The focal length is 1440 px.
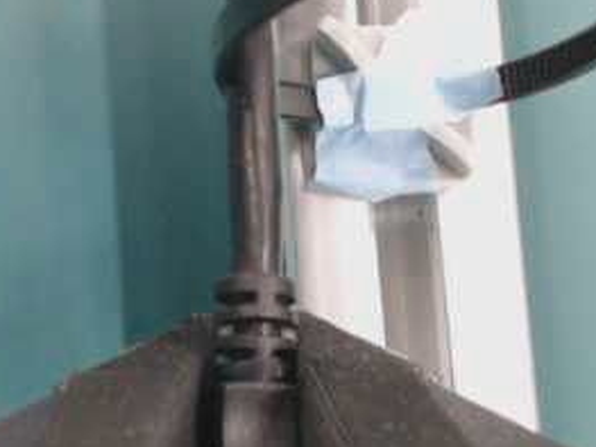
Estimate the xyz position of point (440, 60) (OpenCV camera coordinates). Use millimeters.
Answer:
(17, -20, 180)

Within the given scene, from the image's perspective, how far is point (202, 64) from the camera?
21.4 centimetres

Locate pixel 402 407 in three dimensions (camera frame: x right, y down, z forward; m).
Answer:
(0.008, 0.014, 0.110)

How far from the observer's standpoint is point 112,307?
0.675 feet

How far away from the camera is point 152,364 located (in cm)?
12.7

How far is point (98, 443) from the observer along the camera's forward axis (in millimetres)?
99

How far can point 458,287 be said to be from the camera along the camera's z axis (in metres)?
0.181

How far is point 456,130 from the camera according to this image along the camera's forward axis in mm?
180

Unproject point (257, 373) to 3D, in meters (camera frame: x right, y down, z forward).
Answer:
(-0.004, 0.014, 0.137)

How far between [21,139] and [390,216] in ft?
0.192

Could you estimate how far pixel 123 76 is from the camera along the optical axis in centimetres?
21.2

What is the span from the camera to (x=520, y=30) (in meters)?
0.220

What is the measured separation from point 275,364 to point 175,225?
7.4cm

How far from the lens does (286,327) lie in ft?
0.473

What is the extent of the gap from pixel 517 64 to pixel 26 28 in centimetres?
7.6

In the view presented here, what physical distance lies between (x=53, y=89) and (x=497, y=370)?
78 millimetres

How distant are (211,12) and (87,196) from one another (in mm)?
33
